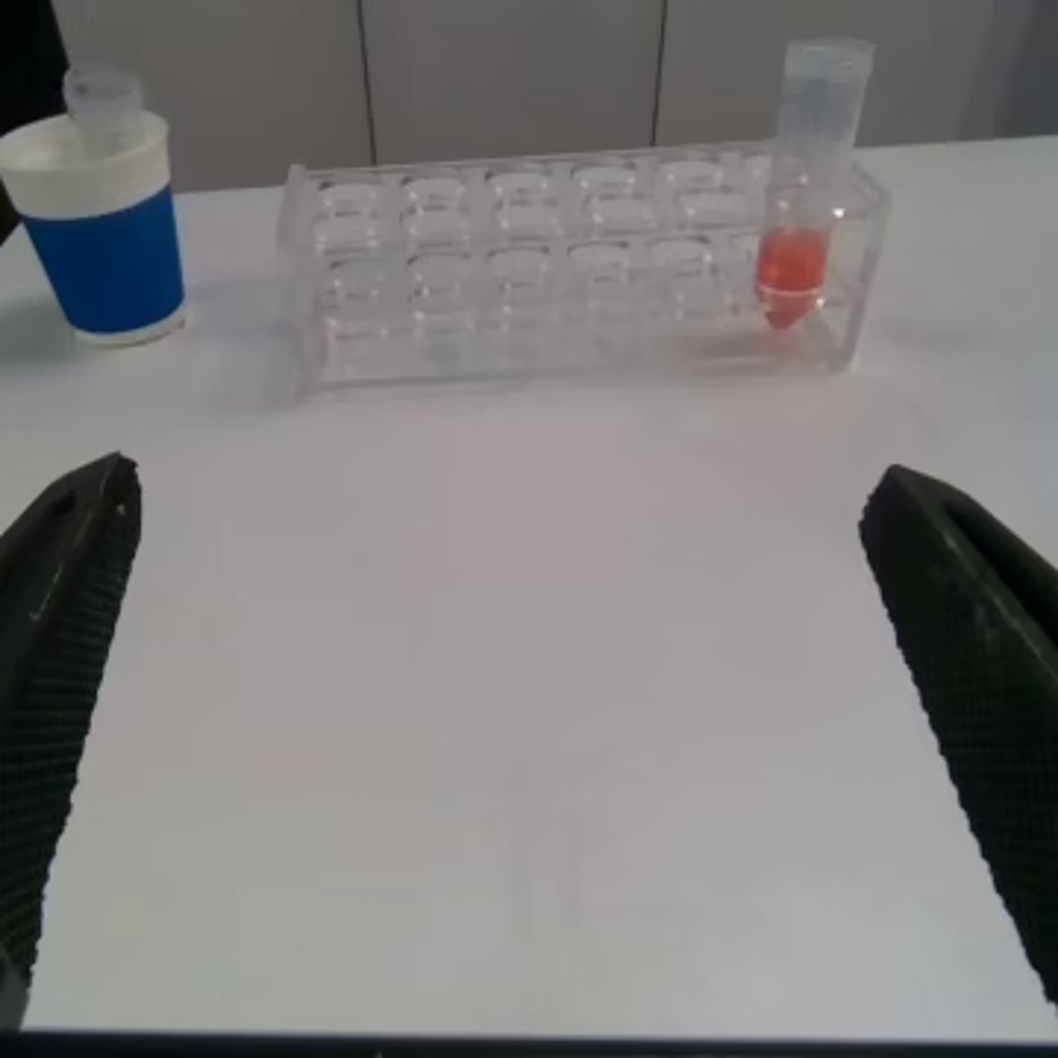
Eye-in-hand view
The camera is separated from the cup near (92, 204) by 40.8 centimeters.
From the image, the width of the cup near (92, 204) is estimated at 6.3 centimeters.
